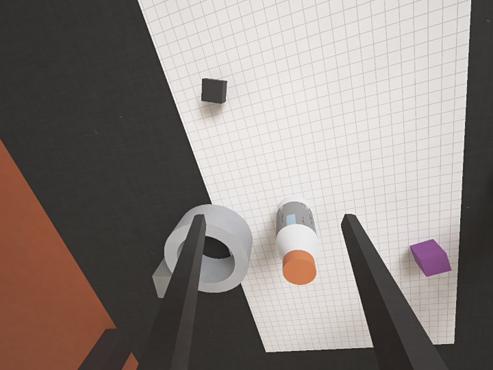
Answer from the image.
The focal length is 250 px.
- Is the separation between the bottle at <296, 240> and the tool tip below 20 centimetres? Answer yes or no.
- Yes
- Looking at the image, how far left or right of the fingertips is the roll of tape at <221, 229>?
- 4.3 centimetres left to line up with the roll of tape at <221, 229>.
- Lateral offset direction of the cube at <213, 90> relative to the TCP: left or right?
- I'd say left.
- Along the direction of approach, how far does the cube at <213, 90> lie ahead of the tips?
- 17.7 centimetres.
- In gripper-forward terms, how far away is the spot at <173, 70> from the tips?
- 21.0 centimetres in the pointing direction.
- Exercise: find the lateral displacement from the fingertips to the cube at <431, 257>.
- 20.5 centimetres right.
